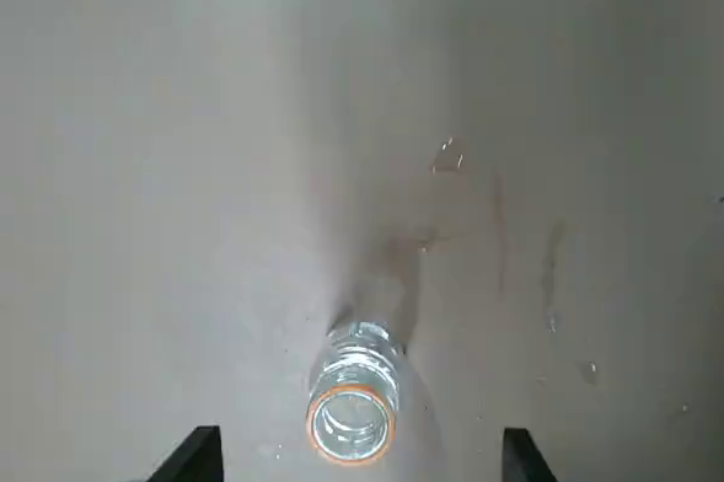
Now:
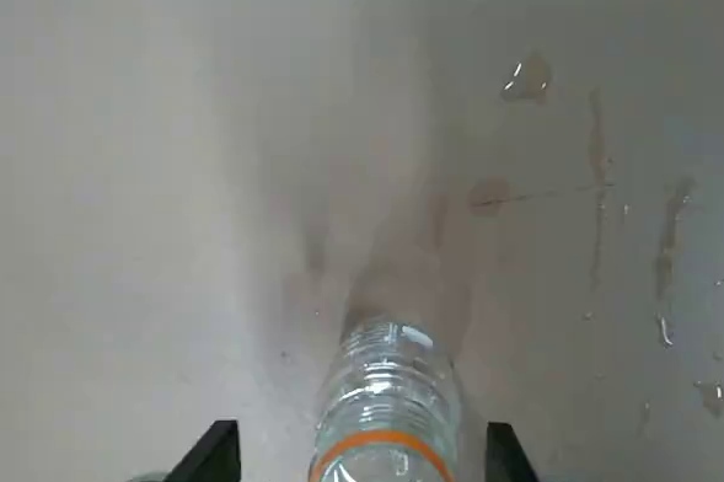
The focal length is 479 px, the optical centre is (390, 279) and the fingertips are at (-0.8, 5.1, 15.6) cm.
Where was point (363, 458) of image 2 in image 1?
[337, 403]
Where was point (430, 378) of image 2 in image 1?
[383, 356]
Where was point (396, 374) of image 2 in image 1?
[362, 355]
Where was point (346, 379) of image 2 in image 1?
[328, 359]
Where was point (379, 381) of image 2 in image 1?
[349, 358]
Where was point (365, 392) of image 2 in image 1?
[340, 365]
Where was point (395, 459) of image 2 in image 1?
[356, 404]
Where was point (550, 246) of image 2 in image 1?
[468, 269]
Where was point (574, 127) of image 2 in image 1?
[481, 190]
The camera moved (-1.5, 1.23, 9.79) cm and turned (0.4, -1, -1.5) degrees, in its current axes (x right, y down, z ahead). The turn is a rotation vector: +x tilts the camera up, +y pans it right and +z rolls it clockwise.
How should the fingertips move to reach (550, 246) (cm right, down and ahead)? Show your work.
Same point in image 1: (468, 269)
Lens distortion: small
Without the rotation = (468, 269) rotated by (-0.4, 1, 1.5) degrees = (477, 274)
Shift in x = 477 - 550 = -73 px
Pixels from centre = 477 - 390 = 87 px
Depth = (focal length × move right - pixels from centre × move ahead) / shift = (479 × (-1.5) - 87 × 9.79) / (-73) = (-718.5 - 851.73) / (-73) = -1570.23 / (-73) = 21.5 cm
Right of the camera = (x - centre x) × depth / focal length = (550 - 390) × 21.5 / 479 = 7.2 cm
Down from the camera = (y - centre y) × depth / focal length = (246 - 279) × 21.5 / 479 = -1.5 cm
From the fingertips = (right, down, depth) - fingertips = (7.2, -1.5, 21.5) - (-0.8, 5.1, 15.6) = (8.0, -6.6, 5.9) cm
Between the fingers? no
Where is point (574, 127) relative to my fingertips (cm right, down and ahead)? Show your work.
Same point in image 1: (481, 190)
Lens distortion: small
Without the rotation = (481, 190) rotated by (-0.4, 1, 1.5) degrees = (492, 196)
Shift in x = 492 - 574 = -82 px
Pixels from centre = 492 - 390 = 102 px
Depth = (focal length × move right - pixels from centre × move ahead) / shift = (479 × (-1.5) - 102 × 9.79) / (-82) = (-718.5 - 998.58) / (-82) = -1717.08 / (-82) = 20.9 cm
Right of the camera = (x - centre x) × depth / focal length = (574 - 390) × 20.9 / 479 = 8.0 cm
Down from the camera = (y - centre y) × depth / focal length = (127 - 279) × 20.9 / 479 = -6.6 cm
From the fingertips = (right, down, depth) - fingertips = (8.0, -6.6, 20.9) - (-0.8, 5.1, 15.6) = (8.8, -11.7, 5.3) cm
Between the fingers? no
